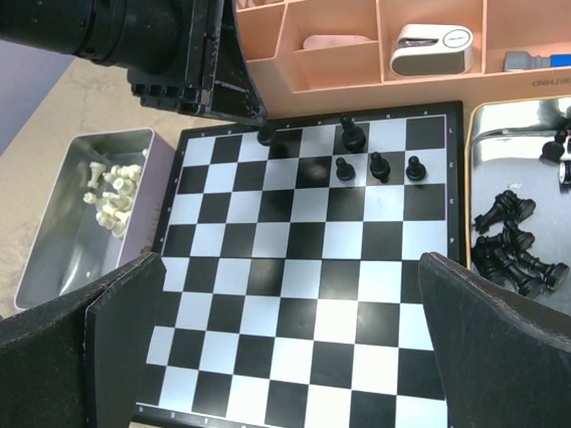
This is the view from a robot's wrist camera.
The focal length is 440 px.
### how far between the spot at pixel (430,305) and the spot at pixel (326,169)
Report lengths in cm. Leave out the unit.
25.5

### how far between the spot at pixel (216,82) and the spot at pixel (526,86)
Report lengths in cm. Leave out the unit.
24.0

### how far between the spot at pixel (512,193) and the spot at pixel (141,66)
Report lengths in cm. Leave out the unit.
27.6

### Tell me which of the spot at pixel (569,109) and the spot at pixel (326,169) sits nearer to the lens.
spot at pixel (569,109)

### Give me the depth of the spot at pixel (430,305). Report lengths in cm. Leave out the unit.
13.7

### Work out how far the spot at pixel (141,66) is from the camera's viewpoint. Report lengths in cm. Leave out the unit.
27.6

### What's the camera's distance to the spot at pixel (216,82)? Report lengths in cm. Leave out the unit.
30.4

